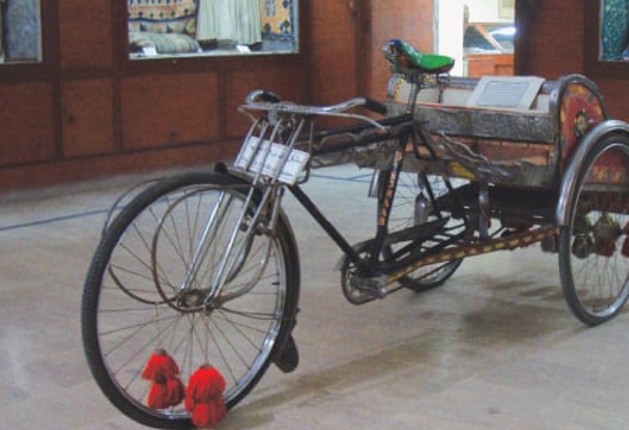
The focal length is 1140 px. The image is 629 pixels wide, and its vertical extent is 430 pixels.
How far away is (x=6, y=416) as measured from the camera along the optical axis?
3152 mm

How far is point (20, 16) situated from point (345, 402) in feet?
14.2

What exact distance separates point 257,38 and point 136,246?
3.27m

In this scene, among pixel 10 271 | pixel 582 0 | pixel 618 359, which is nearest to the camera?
pixel 618 359

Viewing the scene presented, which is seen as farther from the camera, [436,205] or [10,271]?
[10,271]

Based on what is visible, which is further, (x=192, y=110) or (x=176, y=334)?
(x=192, y=110)

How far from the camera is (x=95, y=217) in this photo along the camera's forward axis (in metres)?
6.18

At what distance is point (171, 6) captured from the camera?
305 inches

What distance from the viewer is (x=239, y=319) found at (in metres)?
4.09

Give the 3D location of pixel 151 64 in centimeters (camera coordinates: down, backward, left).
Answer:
(-98, -748, 106)

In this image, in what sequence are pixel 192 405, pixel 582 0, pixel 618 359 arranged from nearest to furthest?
1. pixel 192 405
2. pixel 618 359
3. pixel 582 0

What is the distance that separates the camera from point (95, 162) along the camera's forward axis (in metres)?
7.18

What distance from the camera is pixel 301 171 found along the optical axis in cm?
307

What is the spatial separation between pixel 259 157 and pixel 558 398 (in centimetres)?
109

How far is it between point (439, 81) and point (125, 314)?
4.66 feet

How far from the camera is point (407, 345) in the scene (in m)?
3.75

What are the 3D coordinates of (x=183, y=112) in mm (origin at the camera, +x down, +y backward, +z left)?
(-692, -7711, 878)

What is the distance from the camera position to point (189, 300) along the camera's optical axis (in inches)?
117

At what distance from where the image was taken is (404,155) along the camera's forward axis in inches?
149

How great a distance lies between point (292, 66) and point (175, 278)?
395 cm

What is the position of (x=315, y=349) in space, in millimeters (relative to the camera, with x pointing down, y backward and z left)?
(441, -3736, -3)

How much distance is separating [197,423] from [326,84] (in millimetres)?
5687
